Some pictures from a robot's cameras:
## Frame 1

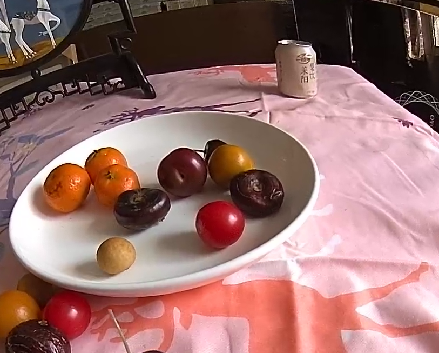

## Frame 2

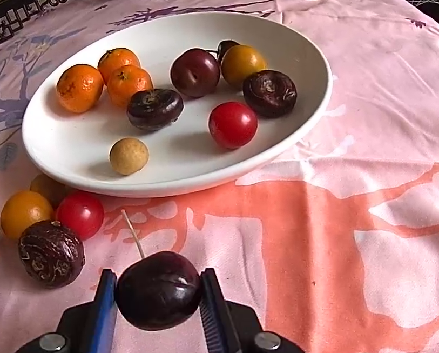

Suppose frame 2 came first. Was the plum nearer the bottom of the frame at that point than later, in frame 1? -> No
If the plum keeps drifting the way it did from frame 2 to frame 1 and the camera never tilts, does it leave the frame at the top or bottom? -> Bottom
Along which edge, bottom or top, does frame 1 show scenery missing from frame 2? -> Top
